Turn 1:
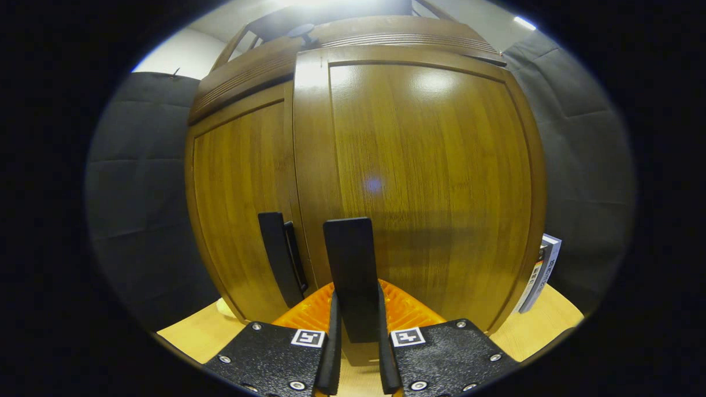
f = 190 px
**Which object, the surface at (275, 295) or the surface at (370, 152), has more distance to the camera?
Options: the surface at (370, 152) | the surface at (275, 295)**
the surface at (275, 295)

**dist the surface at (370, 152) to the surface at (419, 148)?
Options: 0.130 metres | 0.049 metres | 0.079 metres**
0.049 metres

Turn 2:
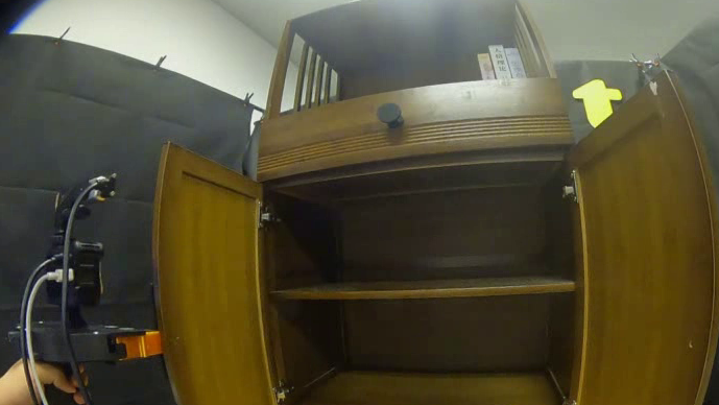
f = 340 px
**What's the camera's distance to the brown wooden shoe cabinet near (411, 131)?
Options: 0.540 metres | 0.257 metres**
0.540 metres

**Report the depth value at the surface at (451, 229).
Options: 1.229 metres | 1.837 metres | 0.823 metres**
0.823 metres

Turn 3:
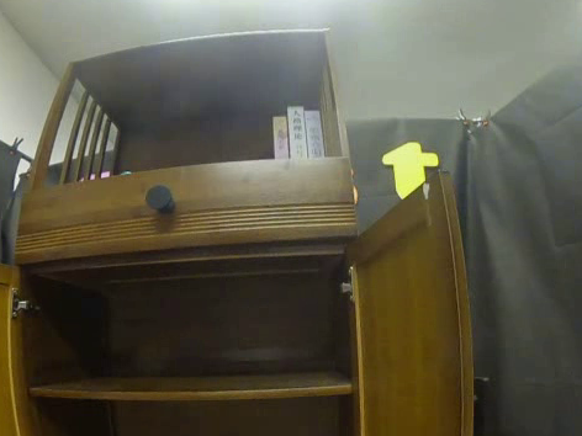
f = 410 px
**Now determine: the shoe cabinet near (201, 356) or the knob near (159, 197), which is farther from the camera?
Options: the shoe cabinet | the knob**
the shoe cabinet

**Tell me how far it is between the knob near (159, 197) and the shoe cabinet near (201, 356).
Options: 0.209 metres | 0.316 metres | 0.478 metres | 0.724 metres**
0.478 metres

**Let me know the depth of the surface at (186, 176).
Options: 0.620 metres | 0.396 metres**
0.620 metres

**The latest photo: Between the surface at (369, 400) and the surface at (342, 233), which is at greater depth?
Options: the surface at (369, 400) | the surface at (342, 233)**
the surface at (342, 233)

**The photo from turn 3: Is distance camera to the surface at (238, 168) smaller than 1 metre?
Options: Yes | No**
Yes

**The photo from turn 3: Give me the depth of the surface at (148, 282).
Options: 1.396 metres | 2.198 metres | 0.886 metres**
0.886 metres

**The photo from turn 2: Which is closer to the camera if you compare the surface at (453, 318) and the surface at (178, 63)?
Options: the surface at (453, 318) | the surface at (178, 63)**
the surface at (453, 318)

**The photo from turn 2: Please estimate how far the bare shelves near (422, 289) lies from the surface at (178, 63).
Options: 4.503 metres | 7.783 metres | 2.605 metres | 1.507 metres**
1.507 metres

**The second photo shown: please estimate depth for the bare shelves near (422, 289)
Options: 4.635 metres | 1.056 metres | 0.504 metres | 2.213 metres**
0.504 metres

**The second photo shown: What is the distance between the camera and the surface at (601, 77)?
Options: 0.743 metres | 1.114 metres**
1.114 metres

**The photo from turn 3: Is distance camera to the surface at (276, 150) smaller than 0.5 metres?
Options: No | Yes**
No

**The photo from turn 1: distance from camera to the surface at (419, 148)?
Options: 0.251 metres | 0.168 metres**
0.168 metres

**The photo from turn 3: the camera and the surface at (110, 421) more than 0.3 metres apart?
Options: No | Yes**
Yes

